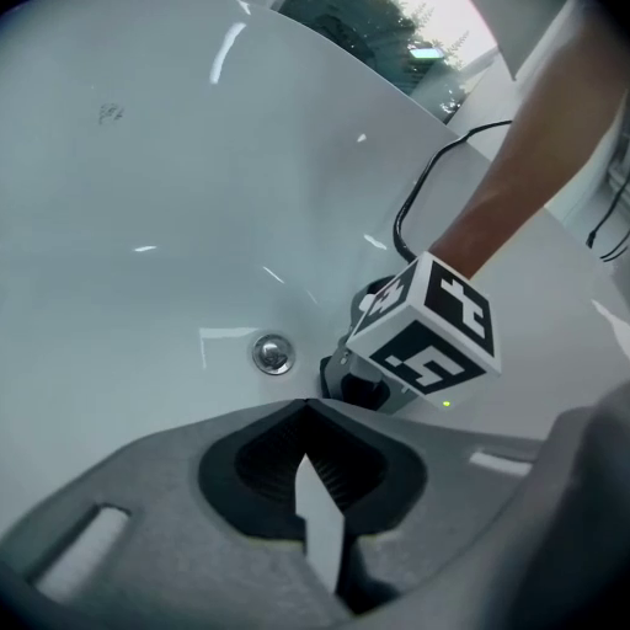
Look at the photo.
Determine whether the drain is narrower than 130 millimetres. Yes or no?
yes
